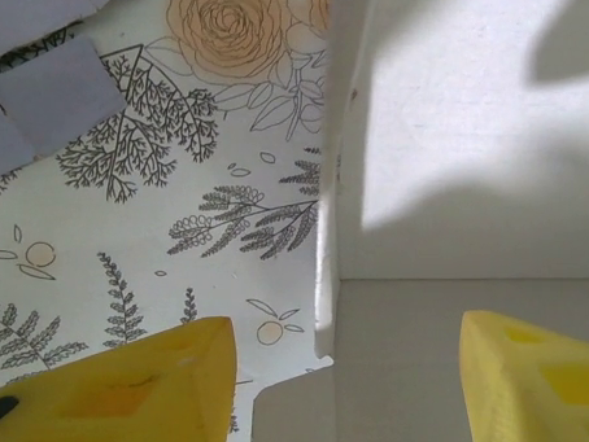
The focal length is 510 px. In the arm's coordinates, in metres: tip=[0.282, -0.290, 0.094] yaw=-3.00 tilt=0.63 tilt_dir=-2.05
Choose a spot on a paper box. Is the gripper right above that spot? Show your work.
Paper box: pixel (537, 138)
Where the gripper would land: (253, 272)
Gap right in the picture ≈ 0.061 m
Gap up in the picture ≈ 0.041 m
Picture right, in the arm's axes = (cos(yaw), sin(yaw)) = (cos(-3.00), sin(-3.00)) = (-0.990, -0.141)
Picture up, in the arm's axes = (-sin(yaw), cos(yaw)) = (0.141, -0.990)
Move = gap right × picture right + gap up × picture up = 0.061 × (-0.990, -0.141) + 0.041 × (0.141, -0.990) = (-0.055, -0.049) m
Goal = tip + move = (0.282, -0.290) + (-0.055, -0.049) = (0.227, -0.339) m
Distance to move = √((-0.055)² + (-0.049)²) = 0.074 m
Lined up (within 0.02 m)? 0.074 ≥ 0.02, so no
